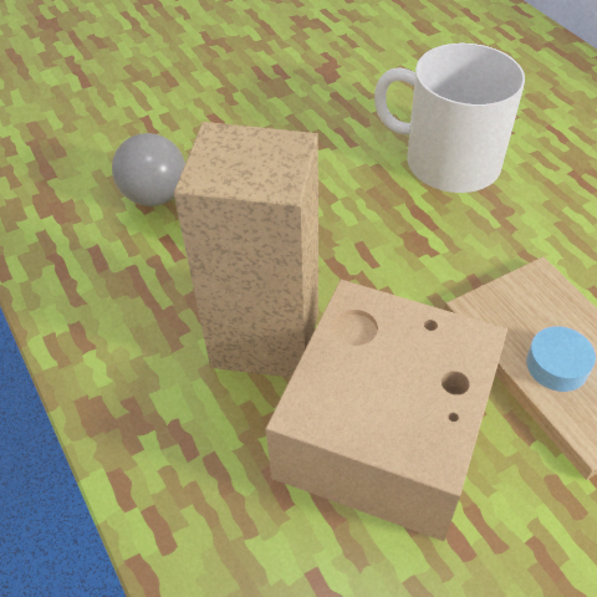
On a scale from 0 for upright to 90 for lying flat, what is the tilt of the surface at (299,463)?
roughly 0°
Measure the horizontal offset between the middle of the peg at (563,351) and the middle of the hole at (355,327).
roughly 13.7 cm
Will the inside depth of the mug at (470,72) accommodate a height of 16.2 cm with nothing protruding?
no
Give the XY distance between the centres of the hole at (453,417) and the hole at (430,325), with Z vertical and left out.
roughly 6.4 cm
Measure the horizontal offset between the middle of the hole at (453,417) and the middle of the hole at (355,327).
roughly 8.1 cm
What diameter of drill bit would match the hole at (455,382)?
roughly 1.6 cm
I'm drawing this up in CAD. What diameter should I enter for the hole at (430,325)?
roughly 0.8 cm
